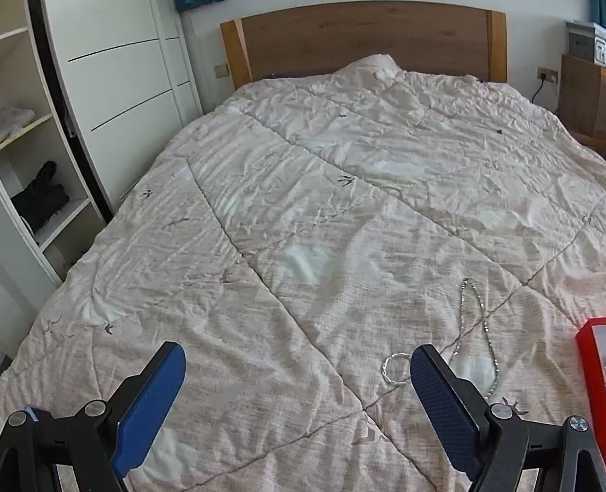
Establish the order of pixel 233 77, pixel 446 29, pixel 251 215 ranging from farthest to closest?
pixel 233 77, pixel 446 29, pixel 251 215

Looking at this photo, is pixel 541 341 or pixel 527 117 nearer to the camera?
pixel 541 341

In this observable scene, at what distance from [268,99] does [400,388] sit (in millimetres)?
1171

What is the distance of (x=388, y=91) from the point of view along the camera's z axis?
1036mm

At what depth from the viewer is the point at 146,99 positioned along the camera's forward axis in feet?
3.814

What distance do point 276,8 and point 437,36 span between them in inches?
34.20

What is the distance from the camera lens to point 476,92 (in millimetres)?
980

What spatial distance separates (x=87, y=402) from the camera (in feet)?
0.963

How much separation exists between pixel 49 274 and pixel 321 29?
1626mm

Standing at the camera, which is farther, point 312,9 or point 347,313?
point 312,9

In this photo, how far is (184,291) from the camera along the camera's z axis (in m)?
0.444

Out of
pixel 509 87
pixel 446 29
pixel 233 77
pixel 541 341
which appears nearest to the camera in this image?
pixel 541 341

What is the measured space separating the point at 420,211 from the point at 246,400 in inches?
16.00

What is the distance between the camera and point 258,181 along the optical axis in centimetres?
67.0

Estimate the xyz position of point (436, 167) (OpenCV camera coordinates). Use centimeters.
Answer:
(30.2, -18.1, 63.2)

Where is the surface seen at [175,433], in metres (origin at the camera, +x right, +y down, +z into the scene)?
(-0.137, 0.200, 0.265)

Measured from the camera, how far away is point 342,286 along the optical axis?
0.400 meters

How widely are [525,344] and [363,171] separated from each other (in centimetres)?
47.0

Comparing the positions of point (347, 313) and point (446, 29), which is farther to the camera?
point (446, 29)

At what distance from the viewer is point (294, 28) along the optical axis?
1.340 meters

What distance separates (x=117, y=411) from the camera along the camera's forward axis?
0.218 ft

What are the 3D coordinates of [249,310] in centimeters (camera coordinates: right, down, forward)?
(-7.0, 8.5, 39.1)

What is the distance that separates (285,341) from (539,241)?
439mm
